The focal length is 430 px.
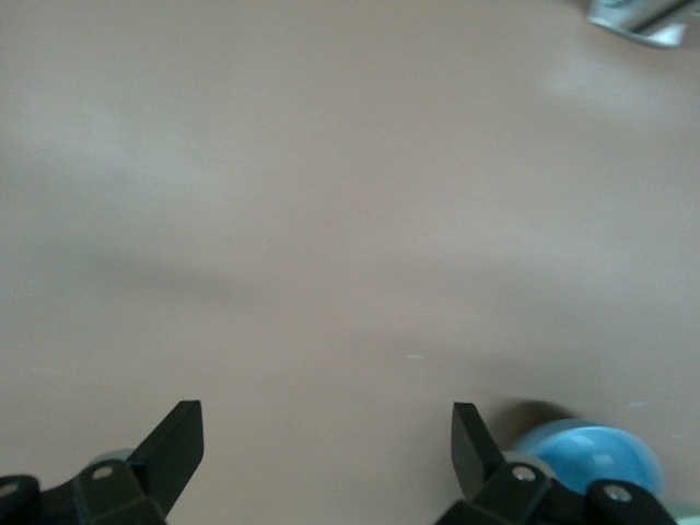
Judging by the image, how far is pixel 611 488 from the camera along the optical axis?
9.6 centimetres

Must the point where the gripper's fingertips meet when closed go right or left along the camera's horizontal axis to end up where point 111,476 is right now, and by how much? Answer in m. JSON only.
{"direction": "left", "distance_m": 0.049}

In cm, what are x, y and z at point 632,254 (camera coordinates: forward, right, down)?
(40.7, 27.0, -1.2)

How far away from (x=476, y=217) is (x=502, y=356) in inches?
5.41

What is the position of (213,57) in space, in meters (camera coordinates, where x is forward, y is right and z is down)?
(0.363, -0.120, -0.181)

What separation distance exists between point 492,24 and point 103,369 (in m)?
0.471

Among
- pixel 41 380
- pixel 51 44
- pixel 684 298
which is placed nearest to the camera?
pixel 51 44

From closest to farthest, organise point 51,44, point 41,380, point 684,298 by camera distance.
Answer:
point 51,44
point 41,380
point 684,298

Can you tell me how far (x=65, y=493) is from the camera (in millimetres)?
103

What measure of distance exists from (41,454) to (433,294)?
15.62 inches

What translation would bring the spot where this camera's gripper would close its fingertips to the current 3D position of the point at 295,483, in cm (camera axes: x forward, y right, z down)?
(24.8, -4.6, 15.0)

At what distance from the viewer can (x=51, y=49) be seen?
354 mm

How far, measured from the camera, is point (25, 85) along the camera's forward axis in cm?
35.6

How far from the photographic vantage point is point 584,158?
393 millimetres

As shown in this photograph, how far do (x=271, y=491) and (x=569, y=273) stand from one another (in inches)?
14.08

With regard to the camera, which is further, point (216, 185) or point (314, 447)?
point (314, 447)

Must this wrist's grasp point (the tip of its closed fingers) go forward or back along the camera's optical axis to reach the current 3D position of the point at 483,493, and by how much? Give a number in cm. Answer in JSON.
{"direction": "back", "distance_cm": 6.8}

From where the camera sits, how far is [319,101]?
37.3cm

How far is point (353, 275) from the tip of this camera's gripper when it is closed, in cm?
23.5

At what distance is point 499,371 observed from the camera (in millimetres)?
412

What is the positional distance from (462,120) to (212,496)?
426 mm

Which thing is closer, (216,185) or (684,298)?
(216,185)

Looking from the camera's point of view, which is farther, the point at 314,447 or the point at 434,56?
the point at 314,447

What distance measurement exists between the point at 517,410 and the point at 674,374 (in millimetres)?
165

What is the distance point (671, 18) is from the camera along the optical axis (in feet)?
1.145

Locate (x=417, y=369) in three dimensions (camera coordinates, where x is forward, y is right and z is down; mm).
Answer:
(407, 61, 98)

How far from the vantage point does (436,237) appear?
393 mm
